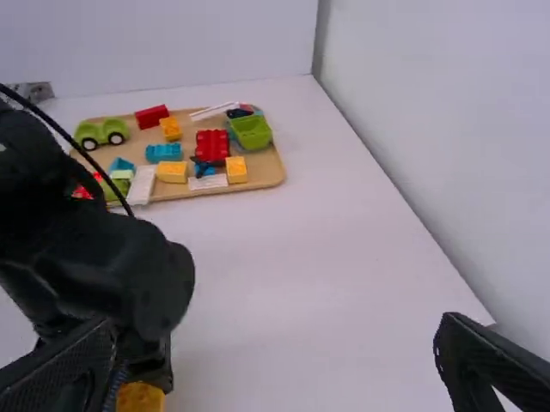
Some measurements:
is the yellow block near (139, 397) more right than the gripper fingers
True or false?
false
After a 6 cm push forward along its pointing axis, is the end effector still shy of the yellow block near (139, 397)? True or false?
true
up or down in the cam view to aim at the yellow block near (139, 397)
In the gripper's camera frame, the direction toward the yellow block near (139, 397) is down.
